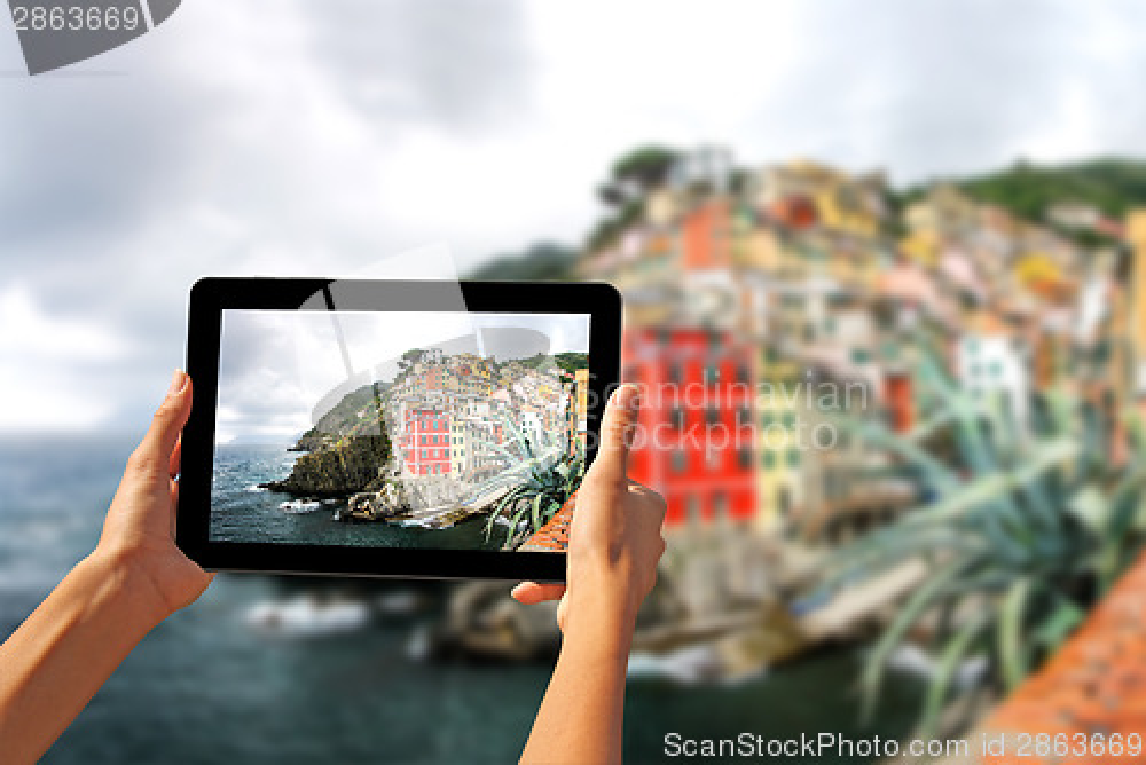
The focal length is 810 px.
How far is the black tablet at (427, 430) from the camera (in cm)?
59.8
